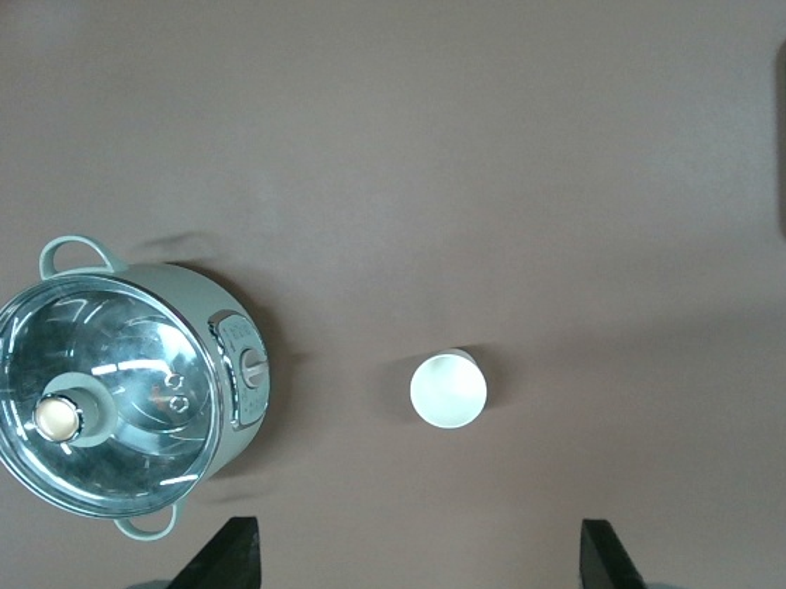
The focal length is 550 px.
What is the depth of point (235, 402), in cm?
53.1
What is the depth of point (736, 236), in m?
0.59
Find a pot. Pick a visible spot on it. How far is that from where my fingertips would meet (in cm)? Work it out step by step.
Where the fingertips would meet: at (420, 549), depth ≈ 16.4 cm
Pot: at (135, 364), depth ≈ 56.5 cm
Forward = object depth - fingertip depth = 56.5 - 16.4 = 40.1 cm
Right of the fingertips ≈ -32.3 cm
Down from the fingertips ≈ -4.0 cm
Distance = √(forward² + right² + down²) = √(40.1² + (-32.3)² + (-4.0)²) = 51.6 cm
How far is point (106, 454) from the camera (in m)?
0.56
